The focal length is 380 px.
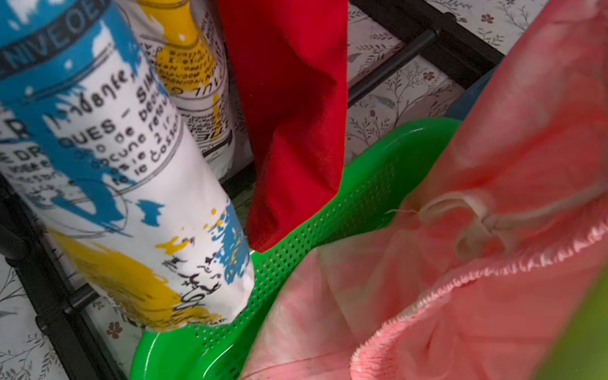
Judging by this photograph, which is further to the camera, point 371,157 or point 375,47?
point 375,47

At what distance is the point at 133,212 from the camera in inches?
4.75

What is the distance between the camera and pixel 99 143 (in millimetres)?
98

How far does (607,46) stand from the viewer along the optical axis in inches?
7.20

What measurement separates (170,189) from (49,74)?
0.167ft

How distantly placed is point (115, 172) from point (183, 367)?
0.819 ft

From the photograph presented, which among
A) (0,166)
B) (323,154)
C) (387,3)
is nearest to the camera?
(0,166)

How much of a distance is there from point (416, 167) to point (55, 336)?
379mm

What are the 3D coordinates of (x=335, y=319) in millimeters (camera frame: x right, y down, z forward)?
(25, 106, 329)

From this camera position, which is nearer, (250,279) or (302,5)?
(302,5)

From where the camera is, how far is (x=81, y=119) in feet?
0.30

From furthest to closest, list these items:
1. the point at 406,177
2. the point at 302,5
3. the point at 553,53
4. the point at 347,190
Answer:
the point at 406,177 > the point at 347,190 > the point at 553,53 > the point at 302,5

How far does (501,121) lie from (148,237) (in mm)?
191

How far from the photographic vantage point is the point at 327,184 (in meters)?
0.27

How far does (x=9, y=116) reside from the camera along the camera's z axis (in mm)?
86

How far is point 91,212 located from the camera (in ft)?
0.39

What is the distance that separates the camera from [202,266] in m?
0.16

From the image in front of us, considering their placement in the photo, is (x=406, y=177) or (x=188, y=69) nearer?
(x=188, y=69)

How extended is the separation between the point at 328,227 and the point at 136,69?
0.914ft

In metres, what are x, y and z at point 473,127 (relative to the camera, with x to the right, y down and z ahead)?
(0.092, -0.031, 0.241)

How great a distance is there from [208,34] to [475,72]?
1.369 feet

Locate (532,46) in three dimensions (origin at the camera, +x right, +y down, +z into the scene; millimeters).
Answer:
(101, -60, 205)

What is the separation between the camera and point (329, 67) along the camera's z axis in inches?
6.98
